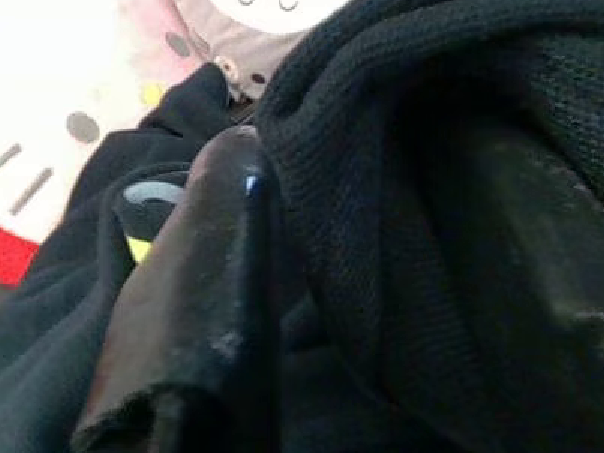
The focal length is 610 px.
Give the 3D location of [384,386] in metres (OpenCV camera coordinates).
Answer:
(0.012, 0.023, 0.089)

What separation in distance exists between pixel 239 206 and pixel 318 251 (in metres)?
0.015

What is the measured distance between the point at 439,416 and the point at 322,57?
0.163ft

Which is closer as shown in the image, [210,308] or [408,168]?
[210,308]

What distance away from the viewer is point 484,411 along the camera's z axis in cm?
7.7

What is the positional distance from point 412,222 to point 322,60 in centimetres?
2.6

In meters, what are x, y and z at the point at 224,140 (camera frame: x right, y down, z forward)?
(-0.011, -0.012, 0.084)

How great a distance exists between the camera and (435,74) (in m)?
0.076

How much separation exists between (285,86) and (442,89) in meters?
0.021

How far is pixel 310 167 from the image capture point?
0.247 feet

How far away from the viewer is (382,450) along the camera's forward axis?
9.5 centimetres

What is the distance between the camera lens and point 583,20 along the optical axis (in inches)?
2.74

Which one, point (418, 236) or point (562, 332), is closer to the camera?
point (562, 332)

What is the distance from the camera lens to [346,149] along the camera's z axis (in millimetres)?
77

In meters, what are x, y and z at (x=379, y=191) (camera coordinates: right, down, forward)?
(0.011, -0.005, 0.083)

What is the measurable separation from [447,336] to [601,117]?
0.109 ft

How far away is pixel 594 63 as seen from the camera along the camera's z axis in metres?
0.068

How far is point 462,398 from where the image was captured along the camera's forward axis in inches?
3.11

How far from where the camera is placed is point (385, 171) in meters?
0.085

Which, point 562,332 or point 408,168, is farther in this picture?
point 408,168

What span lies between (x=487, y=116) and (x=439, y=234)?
17 millimetres
